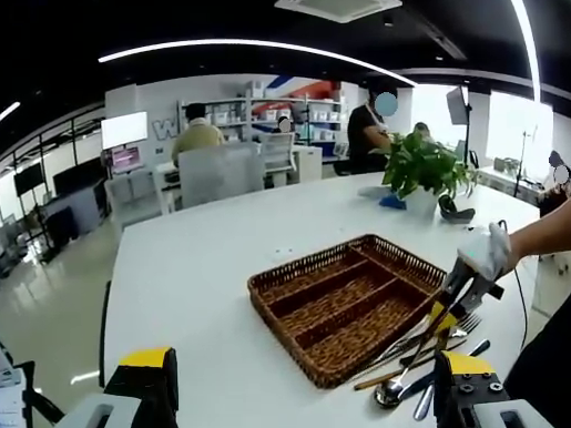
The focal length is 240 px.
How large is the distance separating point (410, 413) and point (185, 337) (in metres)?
0.388

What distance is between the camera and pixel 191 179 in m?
1.162

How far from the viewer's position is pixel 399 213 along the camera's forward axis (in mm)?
846

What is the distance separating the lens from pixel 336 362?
0.972 feet

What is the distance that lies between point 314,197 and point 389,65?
5.086 meters

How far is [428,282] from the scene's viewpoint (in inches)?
17.08

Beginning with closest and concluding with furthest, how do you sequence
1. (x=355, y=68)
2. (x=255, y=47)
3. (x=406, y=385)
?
(x=406, y=385), (x=255, y=47), (x=355, y=68)

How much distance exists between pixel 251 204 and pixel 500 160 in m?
4.215

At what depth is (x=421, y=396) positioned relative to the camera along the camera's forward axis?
8.38 inches

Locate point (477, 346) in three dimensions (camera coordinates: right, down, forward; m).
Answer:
(0.340, 0.229, 0.260)

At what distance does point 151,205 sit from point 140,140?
1.142m

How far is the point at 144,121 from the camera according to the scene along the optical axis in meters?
2.181

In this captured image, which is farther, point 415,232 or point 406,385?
point 415,232

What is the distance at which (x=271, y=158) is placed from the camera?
2.920 meters

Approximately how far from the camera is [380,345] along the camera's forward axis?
281 millimetres

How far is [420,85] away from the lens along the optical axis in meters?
4.356

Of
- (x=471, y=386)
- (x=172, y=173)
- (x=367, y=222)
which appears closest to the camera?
(x=471, y=386)

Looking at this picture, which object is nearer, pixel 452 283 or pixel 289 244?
pixel 452 283

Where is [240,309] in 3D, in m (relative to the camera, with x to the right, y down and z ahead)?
(-0.092, 0.184, 0.424)

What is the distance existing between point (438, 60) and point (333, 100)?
8.707ft

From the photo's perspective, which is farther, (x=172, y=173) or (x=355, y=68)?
(x=355, y=68)

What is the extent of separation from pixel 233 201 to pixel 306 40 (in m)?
3.836

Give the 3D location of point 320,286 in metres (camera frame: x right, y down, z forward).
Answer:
(0.068, 0.140, 0.433)
